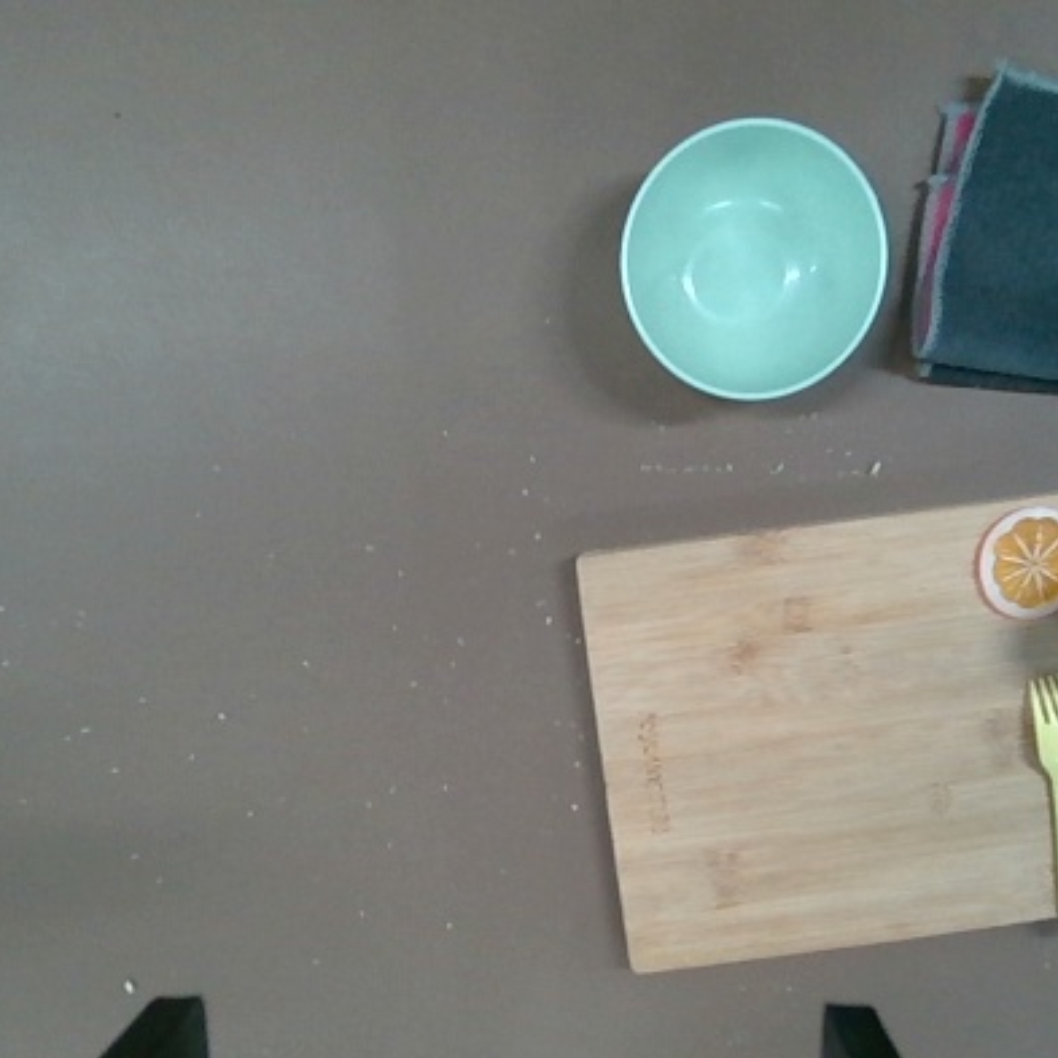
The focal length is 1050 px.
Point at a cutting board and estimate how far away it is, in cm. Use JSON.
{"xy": [822, 773], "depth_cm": 55.9}
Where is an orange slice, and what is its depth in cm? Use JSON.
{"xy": [1032, 558], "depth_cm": 53.3}
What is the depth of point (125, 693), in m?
0.557
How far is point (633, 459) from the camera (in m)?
0.535
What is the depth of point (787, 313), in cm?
50.4
